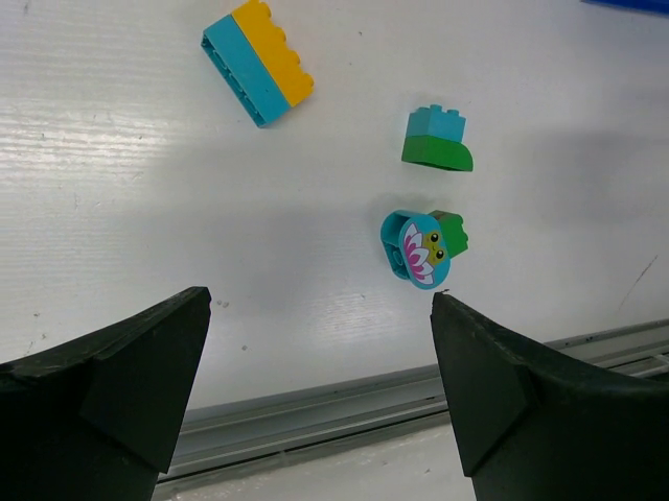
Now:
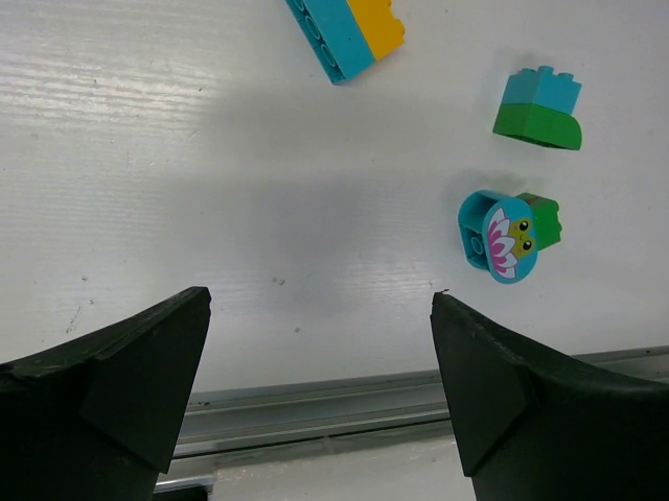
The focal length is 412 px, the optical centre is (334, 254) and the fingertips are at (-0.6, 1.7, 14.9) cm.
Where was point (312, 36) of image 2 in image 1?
[237, 89]
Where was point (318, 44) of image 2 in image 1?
[241, 95]
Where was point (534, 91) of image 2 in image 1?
[428, 125]
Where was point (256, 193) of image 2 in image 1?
[198, 225]
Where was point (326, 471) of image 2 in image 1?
[282, 483]
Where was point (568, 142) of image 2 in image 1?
[462, 165]
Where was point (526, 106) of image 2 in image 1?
[424, 138]
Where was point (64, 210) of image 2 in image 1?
[15, 251]
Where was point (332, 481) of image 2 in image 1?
[290, 494]
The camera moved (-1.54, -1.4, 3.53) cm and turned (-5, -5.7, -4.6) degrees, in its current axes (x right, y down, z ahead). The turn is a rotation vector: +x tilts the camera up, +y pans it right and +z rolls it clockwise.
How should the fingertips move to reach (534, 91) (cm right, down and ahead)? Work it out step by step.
In image 1: (428, 125)
Lens distortion: small
With the camera's turn undone = (428, 125) rotated by (5, 5.7, 4.6) degrees = (488, 90)
Disparity in x = 488 − 534 = -46 px
Pixels from centre = 488 − 334 = 154 px
Depth = (focal length × move right − pixels from centre × move ahead) ÷ disparity = (412 × (-1.54) − 154 × 3.53) ÷ (-46) = (-634.48 − 543.62) ÷ (-46) = -1178.1 ÷ (-46) = 25.6 cm
Right of the camera ≈ 12.7 cm
Down from the camera ≈ -10.3 cm
Offset = (right, down, depth) − fingertips = (12.7, -10.3, 25.6) − (-0.6, 1.7, 14.9) = (13.3, -12.0, 10.7) cm
Between the fingers? no
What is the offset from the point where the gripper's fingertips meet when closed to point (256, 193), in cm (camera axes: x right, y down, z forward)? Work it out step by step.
In image 1: (198, 225)
Lens distortion: small
With the camera's turn undone = (198, 225) rotated by (5, 5.7, 4.6) degrees = (245, 181)
Disparity in y = 181 − 193 = -12 px
Pixels from centre = 181 − 254 = -73 px
Depth = (focal length × move down − pixels from centre × move ahead) ÷ disparity = (412 × (-1.4) − (-73) × 3.53) ÷ (-12) = (-576.8 − (-257.69)) ÷ (-12) = -319.11 ÷ (-12) = 26.6 cm
Right of the camera = (x − centre x) × depth ÷ focal length = (256 − 334) × 26.6 ÷ 412 = -5.0 cm
Down from the camera = (y − centre y) × depth ÷ focal length = (193 − 254) × 26.6 ÷ 412 = -3.9 cm
Offset = (right, down, depth) − fingertips = (-5.0, -3.9, 26.6) − (-0.6, 1.7, 14.9) = (-4.4, -5.6, 11.7) cm
Between the fingers? no
